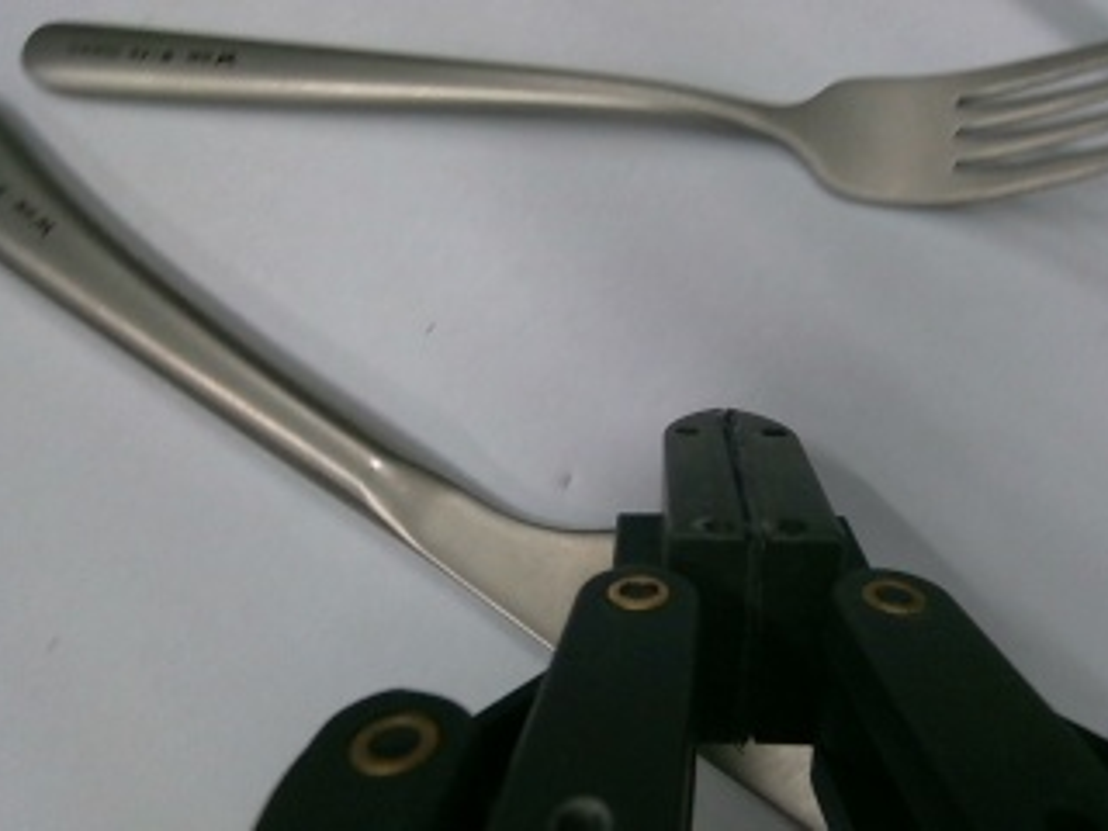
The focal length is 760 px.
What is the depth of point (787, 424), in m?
0.11
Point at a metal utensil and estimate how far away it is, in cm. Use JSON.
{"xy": [521, 562], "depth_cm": 10.8}
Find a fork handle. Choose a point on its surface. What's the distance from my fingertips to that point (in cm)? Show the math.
Where the fingertips would meet: at (706, 459), depth ≈ 11.2 cm
Fork handle: at (84, 60), depth ≈ 12.5 cm
Ahead = object depth − fingertip depth = 12.5 − 11.2 = 1.3 cm
Right of the fingertips ≈ -10.3 cm
Down from the fingertips ≈ -6.6 cm
Total distance = √(ahead² + right² + down²) = √(1.3² + (-10.3)² + (-6.6)²) = 12.3 cm
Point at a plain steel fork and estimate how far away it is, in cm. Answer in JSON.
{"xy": [981, 133], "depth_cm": 12.1}
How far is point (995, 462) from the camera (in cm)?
11.1
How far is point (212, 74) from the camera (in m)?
0.12
